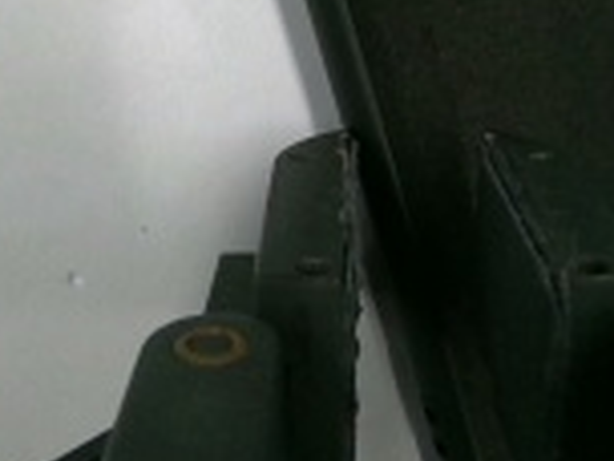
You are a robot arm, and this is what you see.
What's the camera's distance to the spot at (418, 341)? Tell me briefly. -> The range from the camera to the spot at (418, 341) is 108 mm.
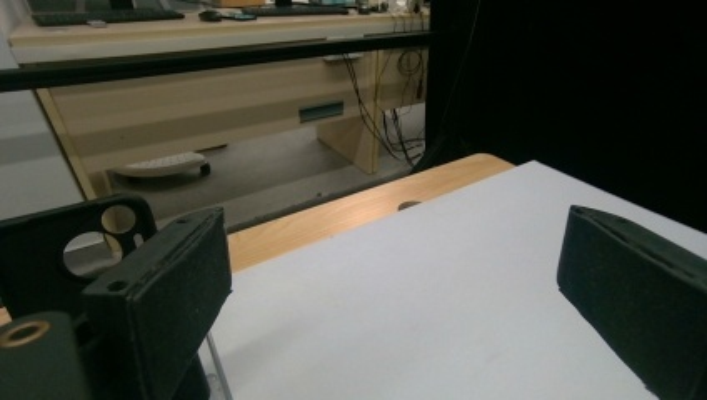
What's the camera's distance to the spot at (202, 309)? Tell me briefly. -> The range from the camera to the spot at (202, 309) is 79 mm.
